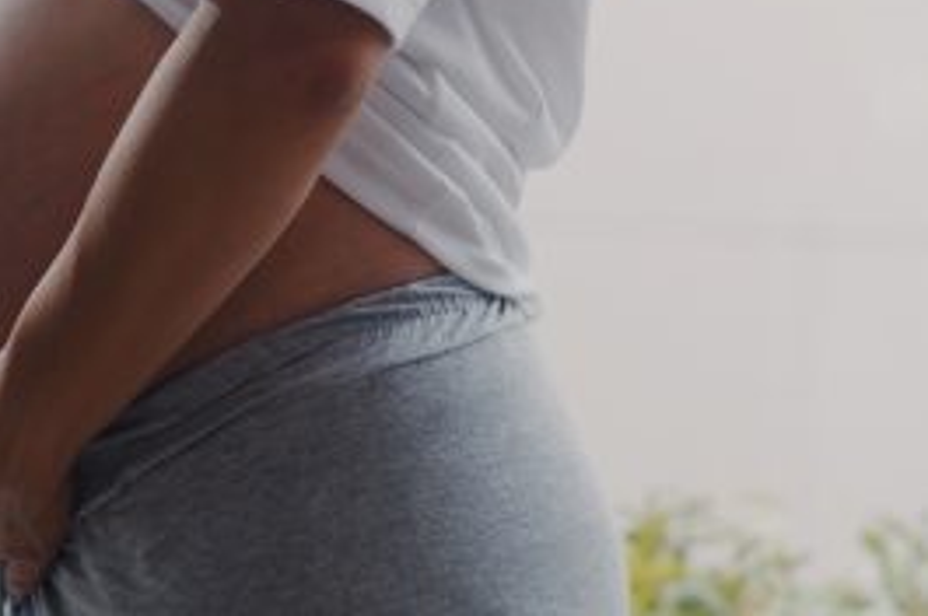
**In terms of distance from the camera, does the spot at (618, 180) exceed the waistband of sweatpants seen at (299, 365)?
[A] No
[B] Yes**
B

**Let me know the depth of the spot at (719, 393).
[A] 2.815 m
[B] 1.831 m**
A

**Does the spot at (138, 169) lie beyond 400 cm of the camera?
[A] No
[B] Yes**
A

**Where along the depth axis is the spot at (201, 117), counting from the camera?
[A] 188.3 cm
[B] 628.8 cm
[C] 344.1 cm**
A

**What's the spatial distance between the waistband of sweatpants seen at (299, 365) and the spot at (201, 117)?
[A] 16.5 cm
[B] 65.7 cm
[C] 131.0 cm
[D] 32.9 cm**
A

